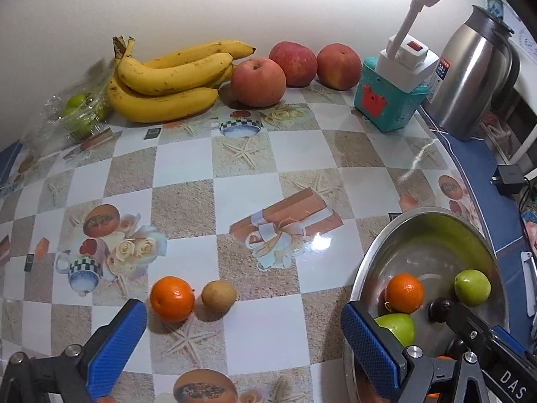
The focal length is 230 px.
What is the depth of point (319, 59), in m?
0.274
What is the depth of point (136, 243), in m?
0.215
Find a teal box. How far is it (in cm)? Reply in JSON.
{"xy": [388, 105], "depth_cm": 22.1}
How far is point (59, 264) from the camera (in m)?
0.210
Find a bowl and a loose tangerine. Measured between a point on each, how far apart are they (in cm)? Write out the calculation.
Bowl: at (428, 223), depth ≈ 18.0 cm
Loose tangerine: at (172, 299), depth ≈ 16.3 cm
Difference in the image plane ≈ 24.6 cm
Depth difference = 18.0 − 16.3 = 1.7 cm
Straight-line distance = √(difference in the image plane² + depth difference²) = √(24.6² + 1.7²) = 24.7 cm
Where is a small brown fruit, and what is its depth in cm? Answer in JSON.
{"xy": [219, 295], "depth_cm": 17.0}
